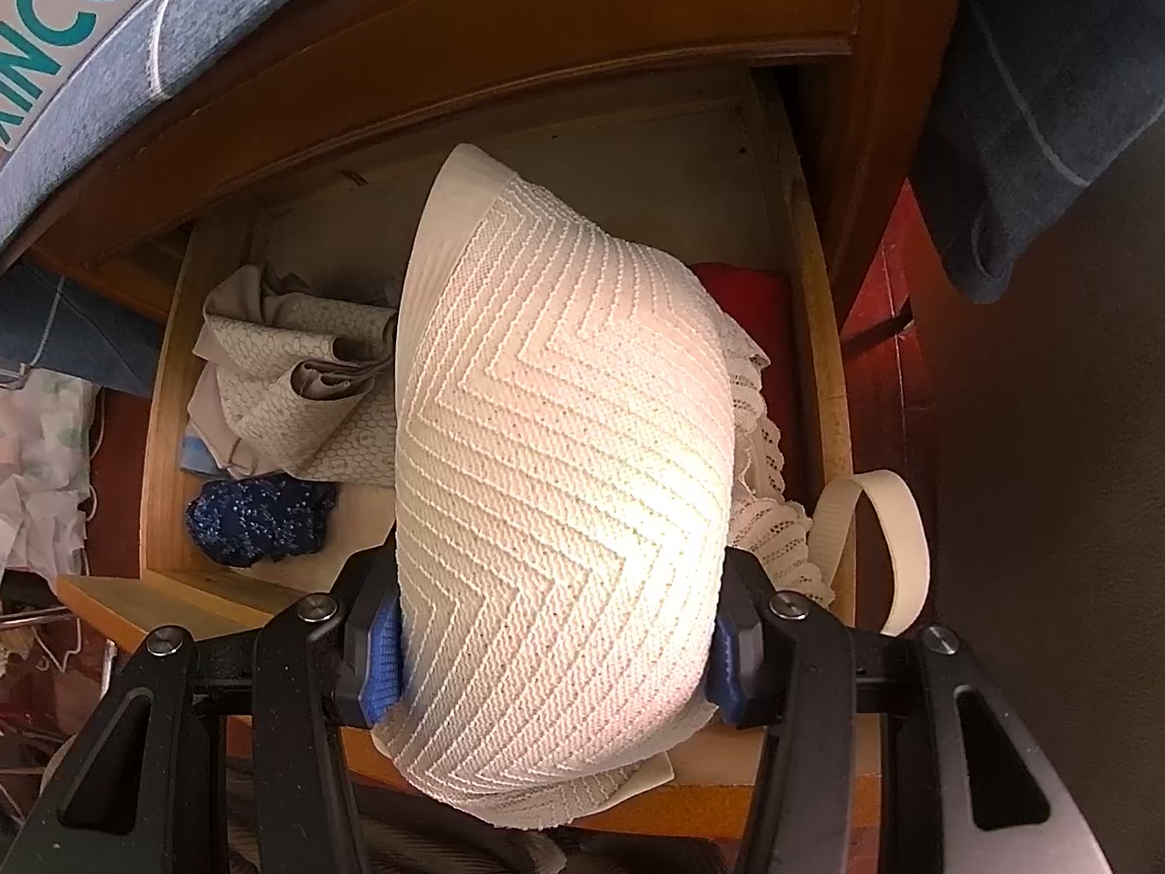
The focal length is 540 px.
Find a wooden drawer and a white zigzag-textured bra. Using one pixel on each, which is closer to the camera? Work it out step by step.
Wooden drawer: pixel (817, 332), depth ~ 16.3 cm
White zigzag-textured bra: pixel (563, 455), depth ~ 7.9 cm
Compare the depths: 7.9 < 16.3
Closer: white zigzag-textured bra
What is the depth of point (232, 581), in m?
0.259
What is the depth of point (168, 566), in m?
0.253
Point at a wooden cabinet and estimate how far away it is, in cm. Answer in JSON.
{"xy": [554, 9], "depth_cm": 10.9}
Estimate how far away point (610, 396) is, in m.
0.082
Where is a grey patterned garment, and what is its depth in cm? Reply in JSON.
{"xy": [292, 376], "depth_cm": 19.5}
